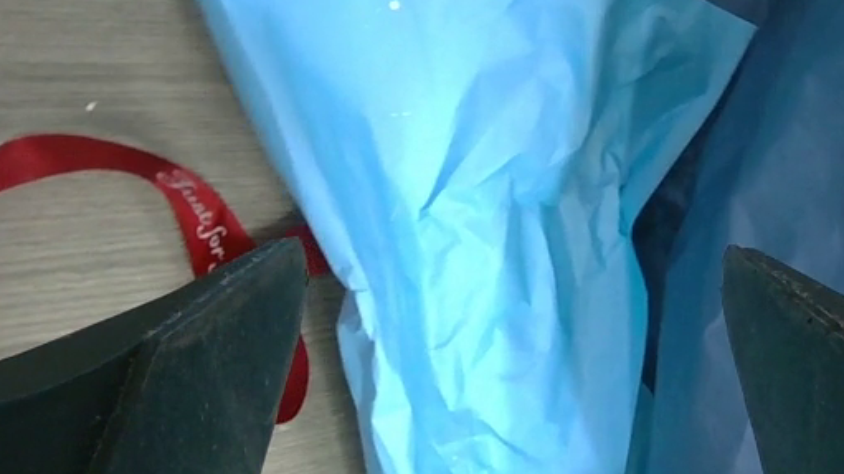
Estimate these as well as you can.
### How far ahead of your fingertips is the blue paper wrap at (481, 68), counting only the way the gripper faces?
0.112 metres.

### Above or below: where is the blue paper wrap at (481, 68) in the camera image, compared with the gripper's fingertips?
Above.

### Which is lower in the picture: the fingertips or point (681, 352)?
Point (681, 352).

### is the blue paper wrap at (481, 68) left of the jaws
Yep.

